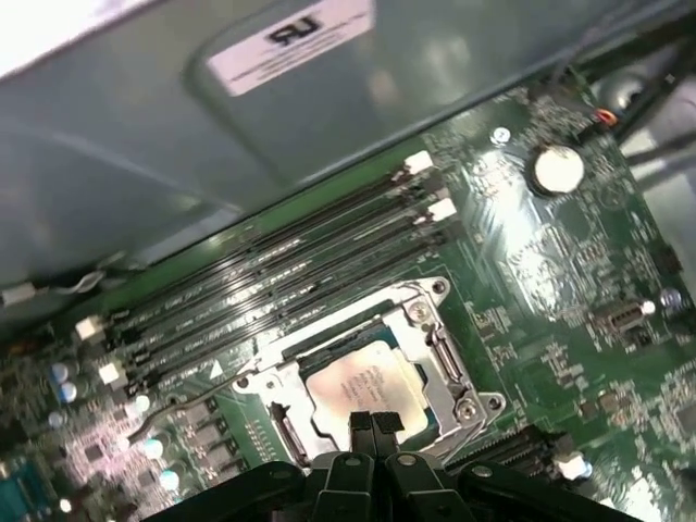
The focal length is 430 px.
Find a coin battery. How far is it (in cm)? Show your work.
Location: (560, 168)
Edge pixels: (554, 145), (554, 197)
Apparent span = 197 - 145 = 52 px
True span ≈ 2.1 cm
Depth = focal length · true span / apparent span = 430 · 2.1 / 52 = 17.4 cm
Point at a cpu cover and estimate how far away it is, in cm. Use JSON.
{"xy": [440, 350], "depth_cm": 18.0}
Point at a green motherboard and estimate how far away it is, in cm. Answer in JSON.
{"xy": [544, 283], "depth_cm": 18.5}
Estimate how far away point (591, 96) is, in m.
0.183
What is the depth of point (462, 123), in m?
0.184
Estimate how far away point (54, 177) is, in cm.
8.6
